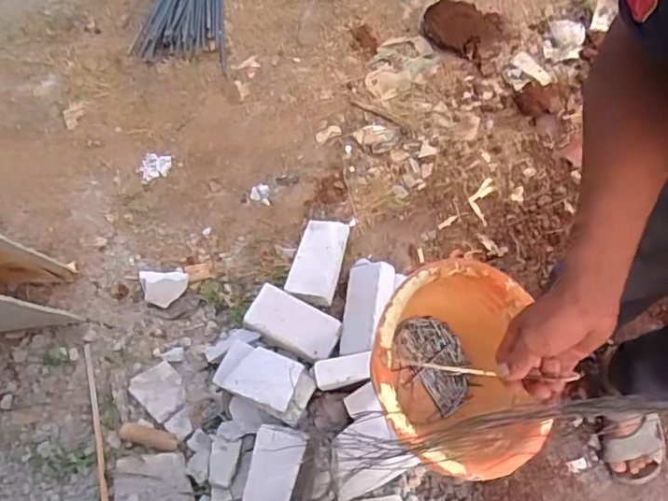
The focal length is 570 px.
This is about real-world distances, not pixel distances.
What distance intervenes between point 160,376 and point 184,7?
3.241 feet

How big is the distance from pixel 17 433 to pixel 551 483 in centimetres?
110.6

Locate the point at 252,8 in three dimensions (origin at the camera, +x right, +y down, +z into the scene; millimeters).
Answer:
(-232, -689, 1635)

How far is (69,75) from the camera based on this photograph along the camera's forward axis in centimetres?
155.1

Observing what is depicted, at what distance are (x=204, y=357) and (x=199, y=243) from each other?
29.1cm

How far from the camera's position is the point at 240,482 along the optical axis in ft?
3.760

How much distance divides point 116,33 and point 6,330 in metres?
0.847

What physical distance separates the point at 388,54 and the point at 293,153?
0.390m

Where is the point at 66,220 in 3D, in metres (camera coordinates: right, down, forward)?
(-0.663, -0.075, 1.424)

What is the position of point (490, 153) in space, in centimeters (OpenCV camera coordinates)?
(38.9, -24.1, 143.0)

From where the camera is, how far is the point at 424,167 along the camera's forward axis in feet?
4.672

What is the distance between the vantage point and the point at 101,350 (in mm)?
1312

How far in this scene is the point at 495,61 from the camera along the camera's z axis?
153.3cm

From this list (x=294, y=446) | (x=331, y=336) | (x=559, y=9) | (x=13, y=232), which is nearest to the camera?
(x=294, y=446)

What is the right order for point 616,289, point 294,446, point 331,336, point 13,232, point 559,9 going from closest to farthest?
point 616,289 < point 294,446 < point 331,336 < point 13,232 < point 559,9

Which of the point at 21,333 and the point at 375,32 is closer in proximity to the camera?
the point at 21,333

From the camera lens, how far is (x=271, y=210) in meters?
1.393

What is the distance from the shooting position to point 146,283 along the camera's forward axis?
4.283ft

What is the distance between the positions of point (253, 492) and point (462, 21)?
1.261 meters

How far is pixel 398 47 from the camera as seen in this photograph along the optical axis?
1553 millimetres

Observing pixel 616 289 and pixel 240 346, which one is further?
pixel 240 346

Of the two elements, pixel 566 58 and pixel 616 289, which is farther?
pixel 566 58

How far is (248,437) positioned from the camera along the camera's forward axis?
3.870 ft
